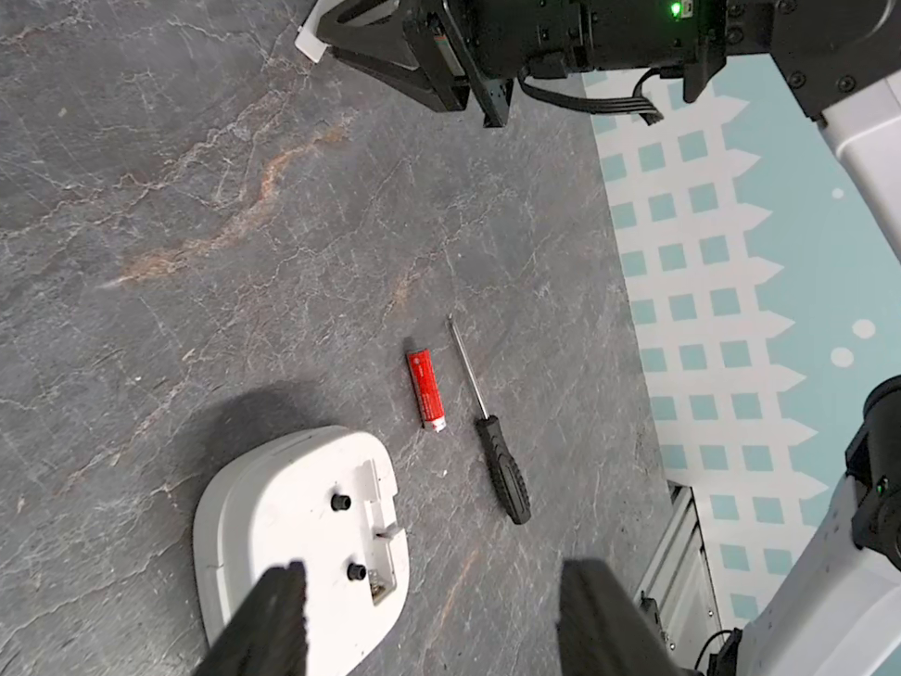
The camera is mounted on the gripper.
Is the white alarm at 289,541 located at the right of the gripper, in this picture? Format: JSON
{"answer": false}
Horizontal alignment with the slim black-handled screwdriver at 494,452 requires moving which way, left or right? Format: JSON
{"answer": "right"}
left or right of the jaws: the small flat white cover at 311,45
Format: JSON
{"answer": "left"}
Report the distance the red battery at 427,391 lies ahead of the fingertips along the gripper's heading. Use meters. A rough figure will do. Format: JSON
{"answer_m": 0.24}
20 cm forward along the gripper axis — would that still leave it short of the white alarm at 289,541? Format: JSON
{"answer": false}
